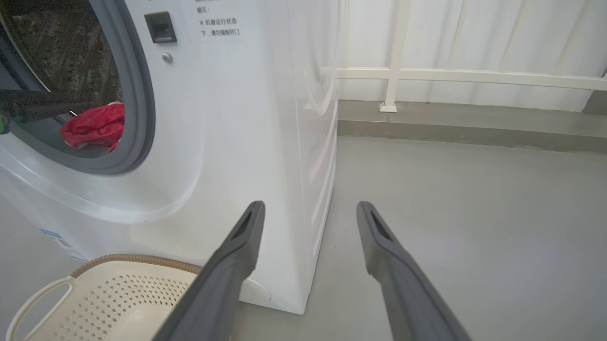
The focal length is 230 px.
What is the depth value of the point at column 188, row 22? Roughly is fine.
16 cm.

Which is nearer to us in this shot, the point at column 489, row 186 or the point at column 502, row 87?
The point at column 489, row 186.

How far from the point at column 125, row 48 is the point at column 489, row 186? Roughly is fine.
92 cm.

At what distance from the camera does the point at column 136, row 304 appear? Roughly is fine.
46 cm.

